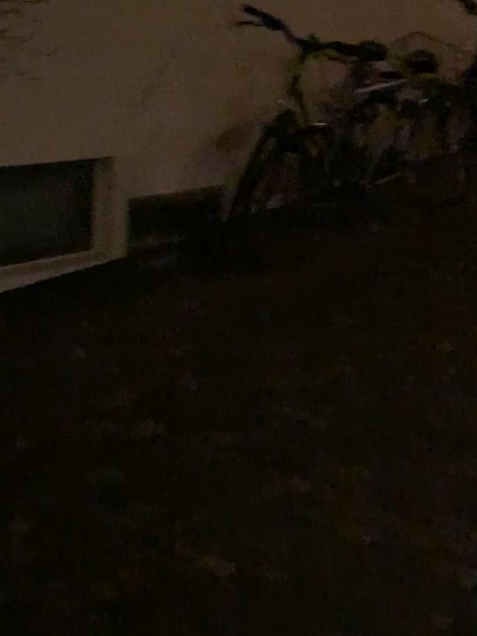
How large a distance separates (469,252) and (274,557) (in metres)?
2.73

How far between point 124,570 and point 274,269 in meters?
2.27

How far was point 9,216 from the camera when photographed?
3.69 meters

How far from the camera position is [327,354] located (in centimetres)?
347

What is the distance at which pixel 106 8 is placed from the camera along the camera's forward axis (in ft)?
12.0

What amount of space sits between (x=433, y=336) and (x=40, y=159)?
5.45 ft

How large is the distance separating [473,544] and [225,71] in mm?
2705

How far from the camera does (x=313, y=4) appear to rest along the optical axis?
4.61 metres

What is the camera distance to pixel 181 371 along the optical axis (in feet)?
10.9

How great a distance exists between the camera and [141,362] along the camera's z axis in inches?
133

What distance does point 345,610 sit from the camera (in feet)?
6.93

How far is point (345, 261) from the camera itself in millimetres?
4492

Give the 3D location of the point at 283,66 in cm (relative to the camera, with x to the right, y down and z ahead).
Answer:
(22, -123, 461)

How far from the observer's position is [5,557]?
7.62 ft

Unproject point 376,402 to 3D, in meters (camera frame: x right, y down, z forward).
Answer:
(0.46, 0.28, 3.10)

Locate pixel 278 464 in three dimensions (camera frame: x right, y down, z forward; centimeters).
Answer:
(12, 43, 273)
